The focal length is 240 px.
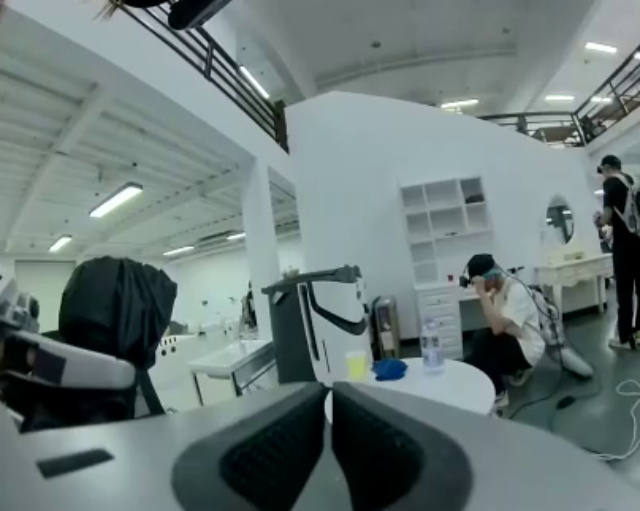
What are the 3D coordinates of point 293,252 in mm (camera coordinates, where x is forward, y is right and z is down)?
(5210, -572, -71)

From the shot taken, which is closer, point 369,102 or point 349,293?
point 349,293

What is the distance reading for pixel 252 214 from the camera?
231.1 cm

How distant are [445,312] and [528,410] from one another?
3.685ft

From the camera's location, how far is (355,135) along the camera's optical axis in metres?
2.960

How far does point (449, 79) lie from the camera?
5153mm

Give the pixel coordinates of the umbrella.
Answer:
(113, 312)

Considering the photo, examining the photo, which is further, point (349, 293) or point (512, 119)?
point (512, 119)

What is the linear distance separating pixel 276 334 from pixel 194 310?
213.51 inches

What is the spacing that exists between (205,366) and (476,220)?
300.9 centimetres

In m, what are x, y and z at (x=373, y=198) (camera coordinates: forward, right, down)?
(2.852, 0.647, -0.701)

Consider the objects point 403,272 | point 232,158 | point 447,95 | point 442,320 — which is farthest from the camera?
point 447,95

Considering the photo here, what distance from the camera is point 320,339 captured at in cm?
157.8

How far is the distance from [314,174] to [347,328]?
7.302ft

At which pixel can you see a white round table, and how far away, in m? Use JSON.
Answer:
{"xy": [430, 382], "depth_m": 0.633}

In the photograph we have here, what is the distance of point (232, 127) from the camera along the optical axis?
6.789ft

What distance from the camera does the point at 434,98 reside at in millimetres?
5872

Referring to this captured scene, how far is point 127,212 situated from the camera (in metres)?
3.413

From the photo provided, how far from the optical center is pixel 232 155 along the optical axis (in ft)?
7.498
